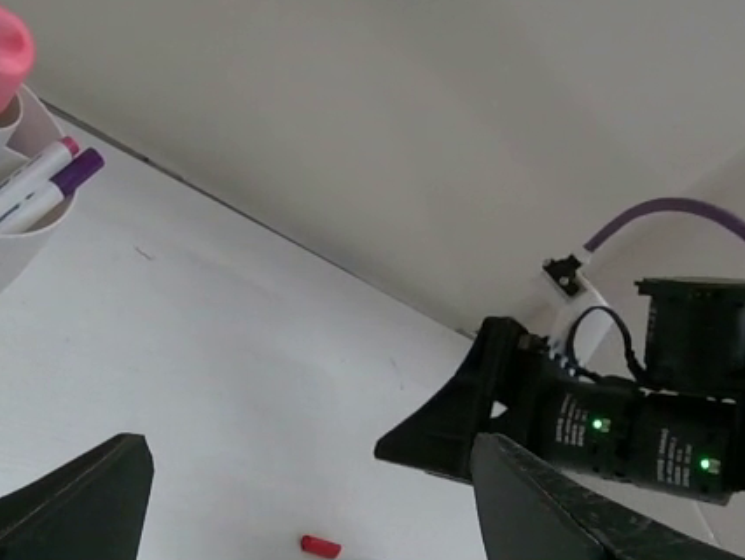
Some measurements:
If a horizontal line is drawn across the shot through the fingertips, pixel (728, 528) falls below it.
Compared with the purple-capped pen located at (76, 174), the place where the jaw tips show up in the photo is lower.
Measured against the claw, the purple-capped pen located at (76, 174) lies left.
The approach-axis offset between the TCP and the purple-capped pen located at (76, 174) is 236 mm.
